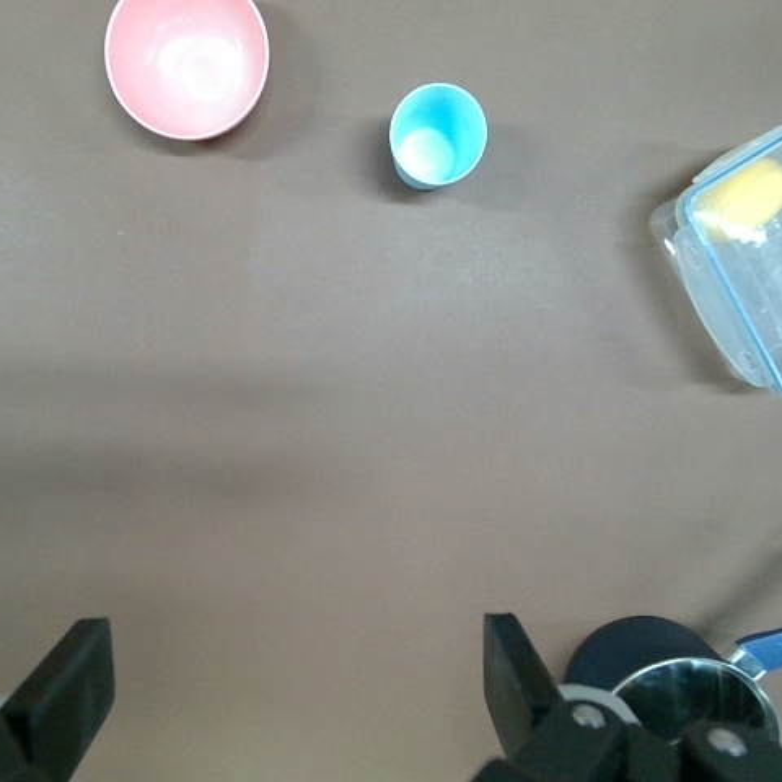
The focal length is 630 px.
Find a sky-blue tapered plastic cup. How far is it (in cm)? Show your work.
Pixel: (439, 126)
Edges: (426, 85), (450, 183)
Span in the image = sqrt((450 - 426)^2 + (183 - 85)^2) = 101 px
Physical span ≈ 8.3 cm
Depth = focal length * physical span / span in the image = 630 * 8.3 / 101 = 51.8 cm
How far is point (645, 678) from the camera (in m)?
0.563
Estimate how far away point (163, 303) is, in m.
0.590
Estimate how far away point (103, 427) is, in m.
0.607
